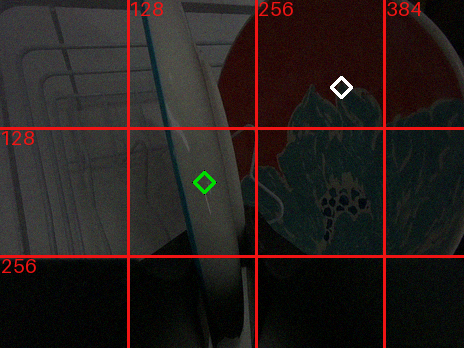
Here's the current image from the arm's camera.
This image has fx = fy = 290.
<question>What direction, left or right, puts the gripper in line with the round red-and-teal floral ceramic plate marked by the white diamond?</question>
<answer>Hmm, right.</answer>
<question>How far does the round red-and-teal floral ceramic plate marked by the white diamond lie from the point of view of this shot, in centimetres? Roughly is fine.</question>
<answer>Close to 17 cm.</answer>
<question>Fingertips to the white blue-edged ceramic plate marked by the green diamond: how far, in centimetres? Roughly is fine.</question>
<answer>The fingertips are 7 cm from the white blue-edged ceramic plate marked by the green diamond.</answer>
